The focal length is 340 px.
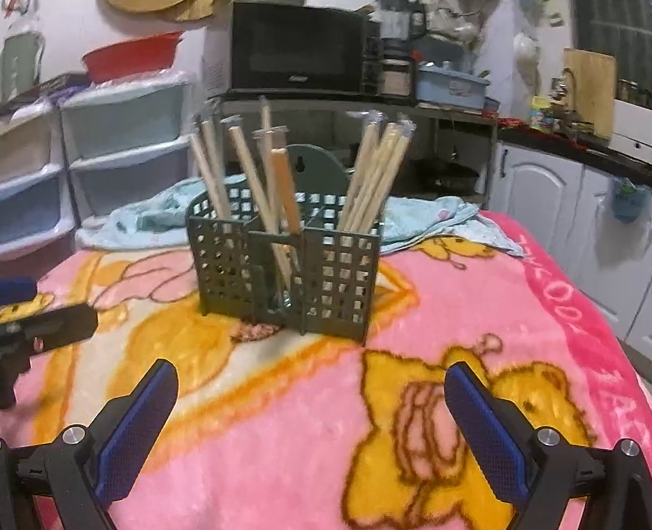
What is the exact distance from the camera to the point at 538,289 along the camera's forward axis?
1.276ft

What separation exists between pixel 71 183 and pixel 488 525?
3.369ft

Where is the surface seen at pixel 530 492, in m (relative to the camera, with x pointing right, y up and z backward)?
(0.047, -0.050, -0.052)

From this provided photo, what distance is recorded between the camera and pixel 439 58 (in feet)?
3.938

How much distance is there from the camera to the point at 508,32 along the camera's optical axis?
4.097ft

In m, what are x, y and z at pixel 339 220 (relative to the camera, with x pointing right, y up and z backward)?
(0.013, 0.041, -0.314)

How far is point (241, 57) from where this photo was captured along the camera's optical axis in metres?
0.713

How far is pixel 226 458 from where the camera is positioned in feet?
0.626

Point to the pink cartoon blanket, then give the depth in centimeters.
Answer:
(292, 450), 20.2 centimeters

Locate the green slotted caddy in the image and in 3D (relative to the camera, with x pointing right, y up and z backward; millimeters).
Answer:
(284, 269), at (-36, -4, -294)

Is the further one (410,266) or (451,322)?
(410,266)

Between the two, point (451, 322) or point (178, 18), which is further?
point (178, 18)

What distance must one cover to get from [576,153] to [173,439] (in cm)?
145.4

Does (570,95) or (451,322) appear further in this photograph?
(570,95)

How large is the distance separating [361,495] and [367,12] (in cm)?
113.7

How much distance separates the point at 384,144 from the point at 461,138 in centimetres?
140.9

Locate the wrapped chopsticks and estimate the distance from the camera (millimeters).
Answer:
(371, 176), 299 millimeters

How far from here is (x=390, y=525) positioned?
151mm

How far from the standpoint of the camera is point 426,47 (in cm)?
114.5

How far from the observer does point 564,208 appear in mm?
1100
